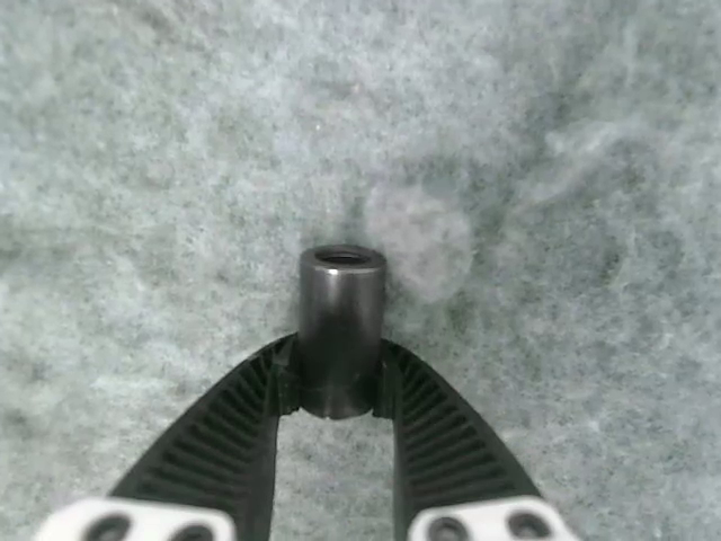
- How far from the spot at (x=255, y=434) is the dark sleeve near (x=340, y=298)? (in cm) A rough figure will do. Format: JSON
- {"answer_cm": 3}
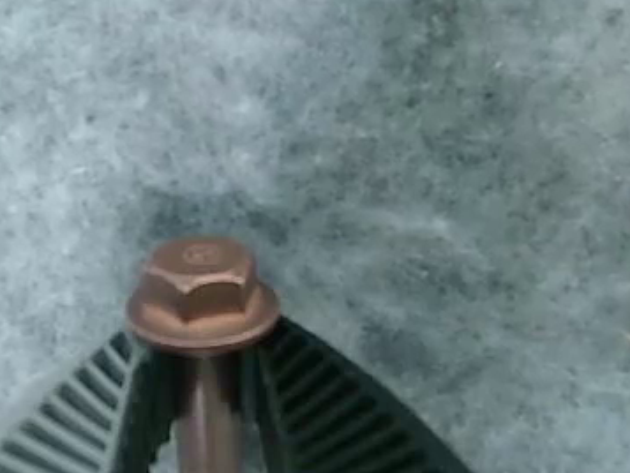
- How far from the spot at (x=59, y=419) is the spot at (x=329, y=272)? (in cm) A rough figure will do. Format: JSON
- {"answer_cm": 6}
